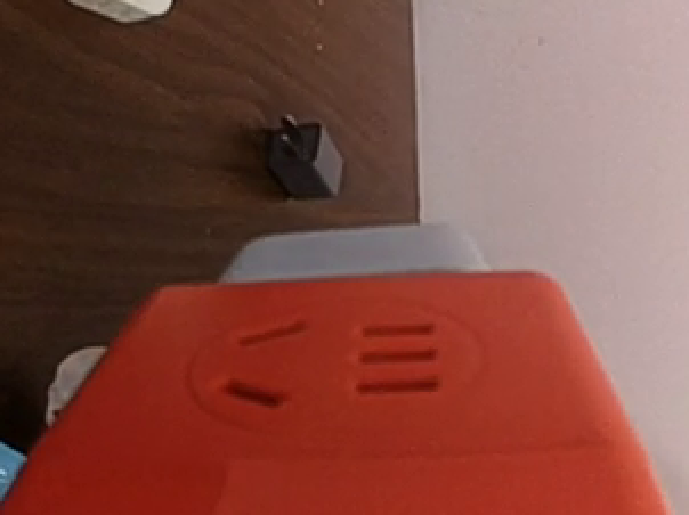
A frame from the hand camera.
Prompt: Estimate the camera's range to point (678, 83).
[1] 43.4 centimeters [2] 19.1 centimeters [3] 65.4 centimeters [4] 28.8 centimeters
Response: 3

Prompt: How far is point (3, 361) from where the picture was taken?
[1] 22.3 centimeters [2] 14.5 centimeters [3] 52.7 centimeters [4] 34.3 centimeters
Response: 1

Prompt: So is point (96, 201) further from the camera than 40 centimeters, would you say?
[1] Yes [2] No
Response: 2

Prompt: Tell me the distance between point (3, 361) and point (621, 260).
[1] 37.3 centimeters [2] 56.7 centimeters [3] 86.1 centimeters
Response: 2

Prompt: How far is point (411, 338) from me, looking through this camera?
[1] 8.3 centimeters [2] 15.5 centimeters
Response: 1

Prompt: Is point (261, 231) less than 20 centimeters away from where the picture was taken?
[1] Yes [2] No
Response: 2

